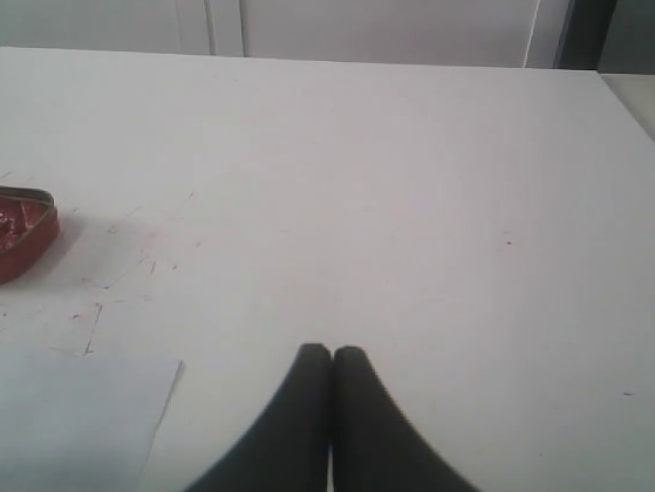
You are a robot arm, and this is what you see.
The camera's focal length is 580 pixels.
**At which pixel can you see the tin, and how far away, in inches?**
x=0, y=227, 15.7 in

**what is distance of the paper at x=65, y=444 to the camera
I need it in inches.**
11.4

